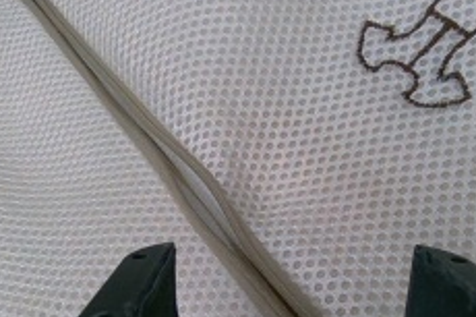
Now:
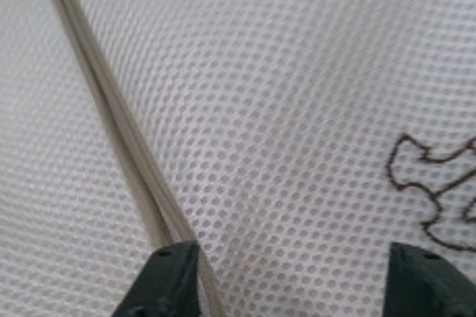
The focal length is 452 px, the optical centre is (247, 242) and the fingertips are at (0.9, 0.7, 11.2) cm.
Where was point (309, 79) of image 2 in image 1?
out of view
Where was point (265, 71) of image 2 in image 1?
[223, 0]
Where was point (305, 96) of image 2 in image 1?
[265, 12]
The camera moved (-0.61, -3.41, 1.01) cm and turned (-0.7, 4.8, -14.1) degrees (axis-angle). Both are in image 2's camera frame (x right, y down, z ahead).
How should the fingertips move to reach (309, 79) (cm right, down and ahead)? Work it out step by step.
In image 1: out of view, so can't triangulate
Depth by eye ≈ 16.3 cm
Right of the camera = (x - centre x) × depth / focal length = (309 - 247) × 16.3 / 452 = 2.2 cm
Down from the camera = (y - centre y) × depth / focal length = (79 - 242) × 16.3 / 452 = -5.9 cm
Offset = (right, down, depth) - fingertips = (2.2, -5.9, 16.3) - (0.9, 0.7, 11.2) = (1.3, -6.6, 5.1) cm
Would the fingertips close on that exact spot? no
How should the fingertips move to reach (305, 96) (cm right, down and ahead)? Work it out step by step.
In image 1: (265, 12)
Lens distortion: small
With the camera's turn undone = (265, 12) rotated by (0.7, -4.8, 14.1) degrees = (284, 13)
Parallax in y = 13 - 96 = -83 px
Pixels from centre = 13 - 242 = -229 px
Depth = (focal length × move down - pixels from centre × move ahead) / parallax = (452 × (-3.41) - (-229) × 1.01) / (-83) = (-1541.32 - (-231.29)) / (-83) = -1310.03 / (-83) = 15.8 cm
Right of the camera = (x - centre x) × depth / focal length = (305 - 247) × 15.8 / 452 = 2.0 cm
Down from the camera = (y - centre y) × depth / focal length = (96 - 242) × 15.8 / 452 = -5.1 cm
Offset = (right, down, depth) - fingertips = (2.0, -5.1, 15.8) - (0.9, 0.7, 11.2) = (1.1, -5.8, 4.6) cm
Would the fingertips close on that exact spot? no
